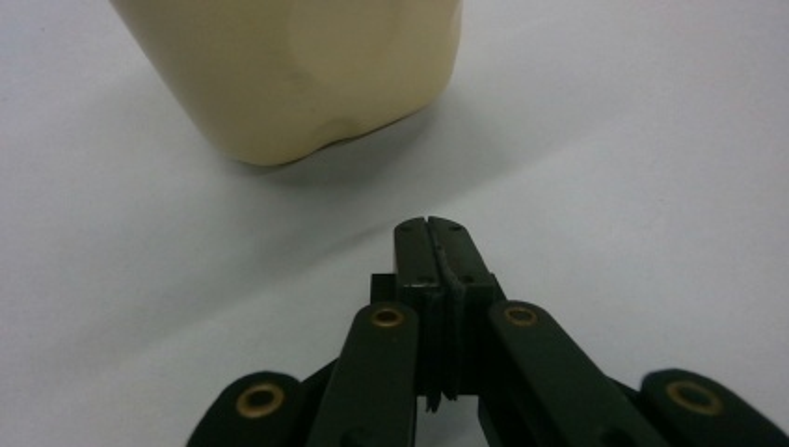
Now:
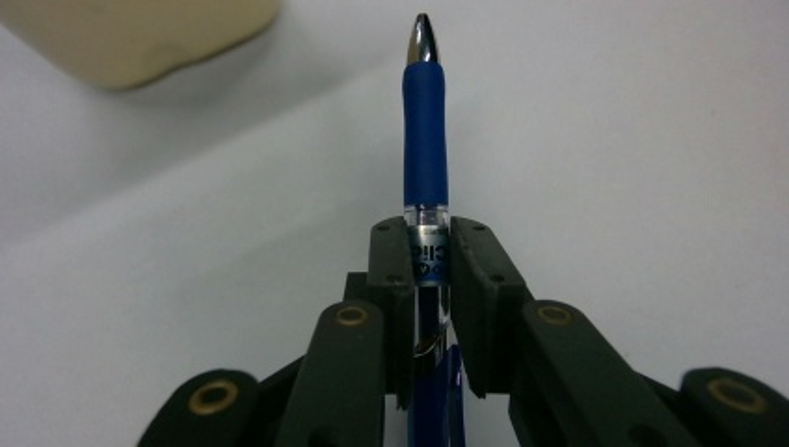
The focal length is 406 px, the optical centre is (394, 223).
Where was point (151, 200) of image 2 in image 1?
[298, 302]
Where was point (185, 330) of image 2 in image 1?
out of view
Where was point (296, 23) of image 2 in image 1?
[456, 100]
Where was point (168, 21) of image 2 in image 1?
[356, 90]
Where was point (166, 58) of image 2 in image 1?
[333, 133]
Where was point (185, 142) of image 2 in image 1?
[337, 230]
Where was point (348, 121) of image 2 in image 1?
[533, 212]
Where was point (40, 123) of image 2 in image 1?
[167, 203]
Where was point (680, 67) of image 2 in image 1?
out of view
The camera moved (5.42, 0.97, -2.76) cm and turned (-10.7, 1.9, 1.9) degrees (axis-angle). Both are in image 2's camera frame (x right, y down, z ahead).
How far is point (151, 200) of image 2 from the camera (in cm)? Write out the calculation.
In image 1: (298, 302)
Lens distortion: small
With the camera's turn undone = (298, 302) rotated by (10.7, -1.9, -1.9) degrees = (287, 229)
Shift in x = 287 − 151 = 136 px
Pixels from centre = 287 − 394 = -107 px
Depth = (focal length × move right − pixels from centre × move ahead) / shift = (406 × 5.42 − (-107) × (-2.76)) / 136 = (2200.52 − 295.32) / 136 = 1905.2 / 136 = 14.0 cm
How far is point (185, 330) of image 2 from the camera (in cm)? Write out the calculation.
In image 1: out of view, so can't triangulate
Depth ≈ 12.6 cm
